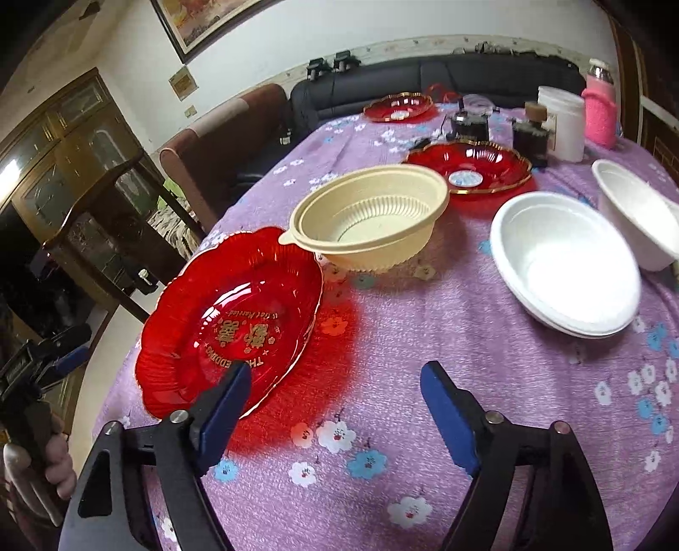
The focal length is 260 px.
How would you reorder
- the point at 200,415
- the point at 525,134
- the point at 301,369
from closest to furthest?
the point at 200,415 < the point at 301,369 < the point at 525,134

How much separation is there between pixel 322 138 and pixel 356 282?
0.441m

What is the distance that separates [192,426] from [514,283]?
0.176 m

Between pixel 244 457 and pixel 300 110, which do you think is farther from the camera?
pixel 300 110

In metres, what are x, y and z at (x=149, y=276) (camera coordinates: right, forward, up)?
(-1.721, 1.958, 0.150)

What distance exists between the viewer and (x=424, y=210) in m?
0.245

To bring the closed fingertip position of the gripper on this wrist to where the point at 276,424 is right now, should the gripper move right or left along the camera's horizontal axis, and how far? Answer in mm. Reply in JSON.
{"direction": "left", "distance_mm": 46}

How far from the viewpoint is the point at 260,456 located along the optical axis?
0.160 m

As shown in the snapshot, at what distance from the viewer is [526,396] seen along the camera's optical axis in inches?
5.00

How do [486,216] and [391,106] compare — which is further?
[391,106]

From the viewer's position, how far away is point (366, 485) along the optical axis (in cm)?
13.0

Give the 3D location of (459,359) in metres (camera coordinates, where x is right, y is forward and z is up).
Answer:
(0.086, 0.162, -0.047)

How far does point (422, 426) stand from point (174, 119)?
9.950 ft

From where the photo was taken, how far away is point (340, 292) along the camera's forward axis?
23.3 cm

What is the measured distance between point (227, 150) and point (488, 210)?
4.541ft

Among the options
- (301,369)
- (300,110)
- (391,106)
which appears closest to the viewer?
(301,369)

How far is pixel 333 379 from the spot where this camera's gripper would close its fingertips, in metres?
0.062

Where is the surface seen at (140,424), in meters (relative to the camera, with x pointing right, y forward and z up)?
(-0.218, 0.201, -0.148)

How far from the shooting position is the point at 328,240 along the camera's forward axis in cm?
26.4

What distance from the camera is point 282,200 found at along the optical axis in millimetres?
374

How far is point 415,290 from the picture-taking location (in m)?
0.208

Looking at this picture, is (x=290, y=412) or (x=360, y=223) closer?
(x=290, y=412)

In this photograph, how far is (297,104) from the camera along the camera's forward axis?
1281 millimetres

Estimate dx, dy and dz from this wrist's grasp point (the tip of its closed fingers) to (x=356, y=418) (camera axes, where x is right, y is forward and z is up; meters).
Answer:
(0.013, 0.032, -0.049)

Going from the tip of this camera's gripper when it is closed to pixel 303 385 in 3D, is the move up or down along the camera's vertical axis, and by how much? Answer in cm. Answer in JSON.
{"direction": "down", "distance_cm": 3.5}

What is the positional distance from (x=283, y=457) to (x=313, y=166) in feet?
1.414

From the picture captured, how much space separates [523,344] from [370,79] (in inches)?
58.28
